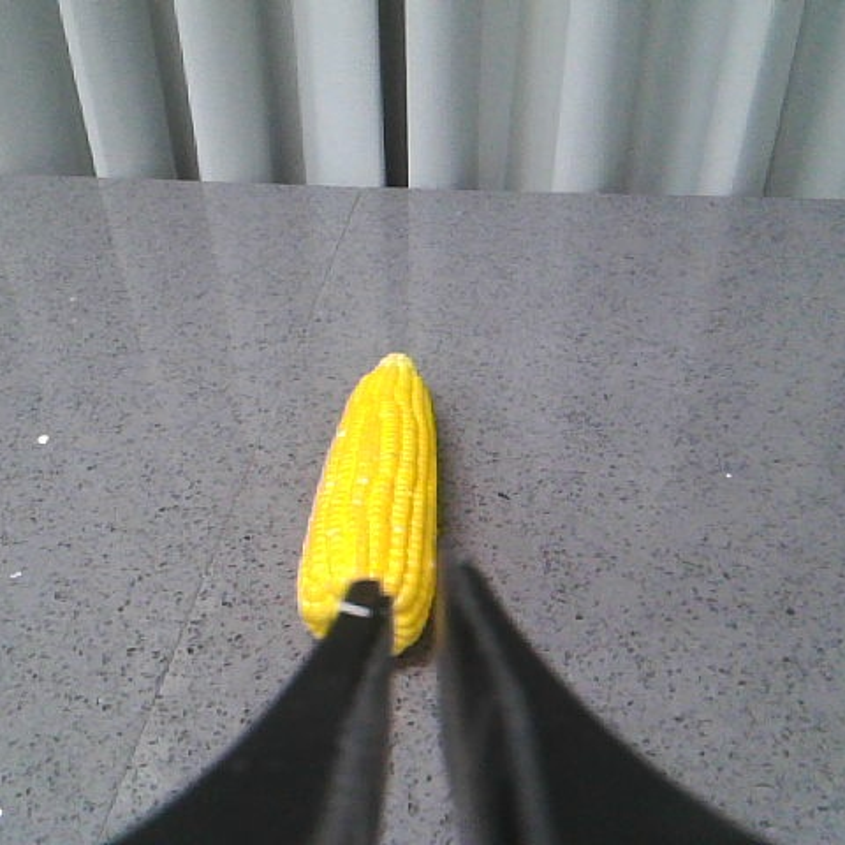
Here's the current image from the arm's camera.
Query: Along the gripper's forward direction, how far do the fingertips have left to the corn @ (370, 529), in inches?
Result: Approx. 7.2 in.
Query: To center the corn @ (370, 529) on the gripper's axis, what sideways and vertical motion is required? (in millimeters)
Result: 16 mm to the left, 85 mm down.
